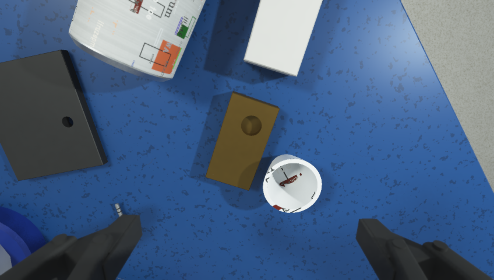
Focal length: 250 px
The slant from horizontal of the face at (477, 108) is 0°.
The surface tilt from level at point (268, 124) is 0°.
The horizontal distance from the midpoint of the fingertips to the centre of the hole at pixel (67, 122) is 15 cm.
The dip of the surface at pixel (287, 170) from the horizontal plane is 0°.
